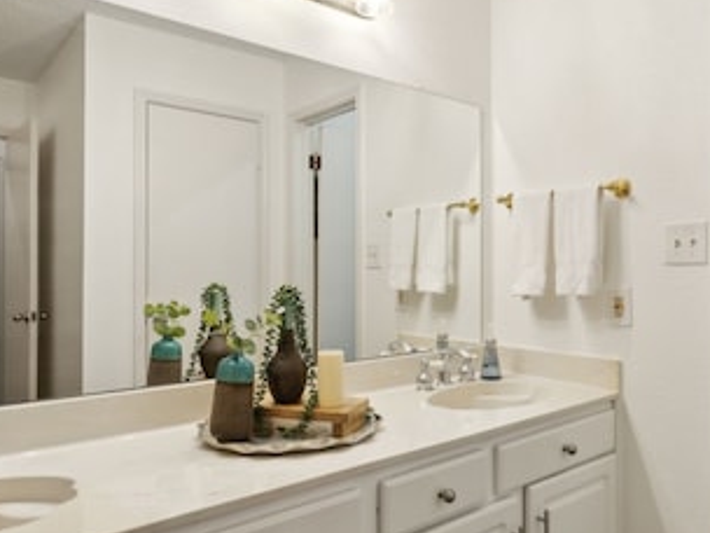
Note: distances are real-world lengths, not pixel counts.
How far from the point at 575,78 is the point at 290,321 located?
1.26 m

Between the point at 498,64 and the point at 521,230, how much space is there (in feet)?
2.18

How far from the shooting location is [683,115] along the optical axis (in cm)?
165

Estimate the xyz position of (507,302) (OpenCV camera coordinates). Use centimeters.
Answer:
(58, 14, 219)

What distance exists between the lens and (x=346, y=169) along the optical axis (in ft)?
6.32

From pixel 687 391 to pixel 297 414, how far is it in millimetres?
1103

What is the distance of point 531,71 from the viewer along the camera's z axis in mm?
2111

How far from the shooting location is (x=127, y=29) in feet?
5.09

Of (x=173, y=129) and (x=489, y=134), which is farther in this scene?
(x=489, y=134)

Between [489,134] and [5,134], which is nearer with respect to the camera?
[5,134]

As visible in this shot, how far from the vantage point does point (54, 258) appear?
1474 millimetres

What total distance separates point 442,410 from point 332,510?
589 millimetres

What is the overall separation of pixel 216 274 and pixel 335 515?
764 mm

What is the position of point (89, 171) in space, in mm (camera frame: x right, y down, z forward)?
(-602, -219, 1503)

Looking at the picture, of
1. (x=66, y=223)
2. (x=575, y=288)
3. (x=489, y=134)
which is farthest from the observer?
(x=489, y=134)

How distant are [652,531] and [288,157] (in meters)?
1.56

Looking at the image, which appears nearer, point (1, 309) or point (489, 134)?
point (1, 309)

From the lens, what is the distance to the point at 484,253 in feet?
7.36

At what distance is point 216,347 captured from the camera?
65.1 inches

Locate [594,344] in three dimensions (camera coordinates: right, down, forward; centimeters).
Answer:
(80, 26, 189)

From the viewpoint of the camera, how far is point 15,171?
143 centimetres

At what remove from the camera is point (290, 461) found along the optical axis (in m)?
1.24

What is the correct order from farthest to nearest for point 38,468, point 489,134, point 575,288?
point 489,134
point 575,288
point 38,468
